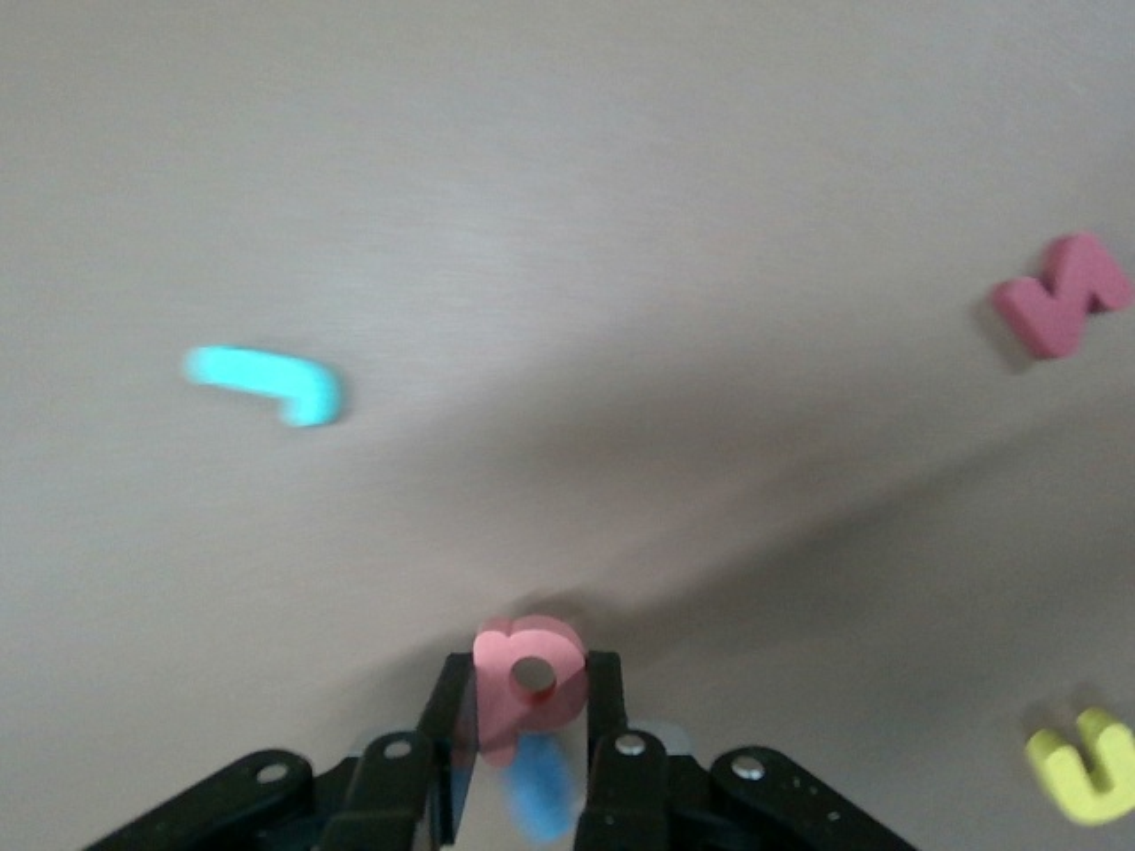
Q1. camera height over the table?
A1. 17.2 cm

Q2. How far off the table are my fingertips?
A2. 1.6 cm

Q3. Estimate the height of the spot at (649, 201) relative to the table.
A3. 0.0 cm

